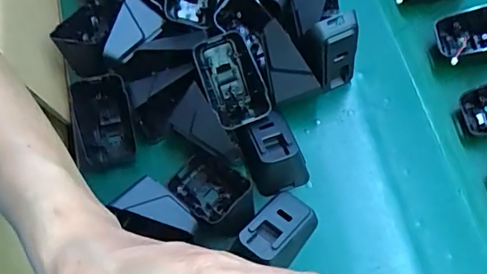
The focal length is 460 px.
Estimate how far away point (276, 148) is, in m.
0.35
